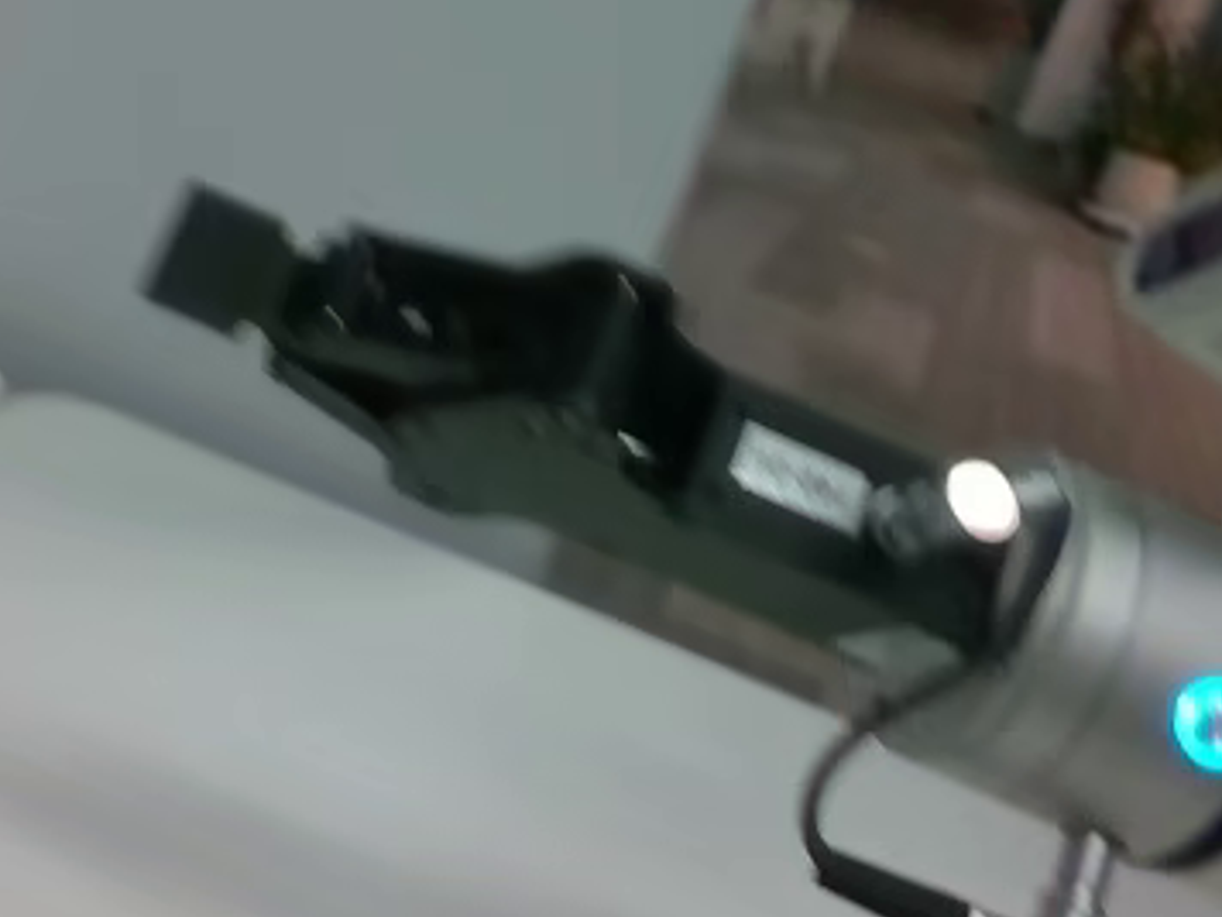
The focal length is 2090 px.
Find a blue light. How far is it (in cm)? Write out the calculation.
Position in the image: (1216, 719)
Edges: (1218, 674), (1218, 774)
Span in the image = 774 - 674 = 100 px
Physical span ≈ 1.7 cm
Depth = focal length * physical span / span in the image = 2090 * 1.7 / 100 = 35.5 cm
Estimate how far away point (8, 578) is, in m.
0.613
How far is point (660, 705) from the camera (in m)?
0.668
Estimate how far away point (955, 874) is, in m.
0.617
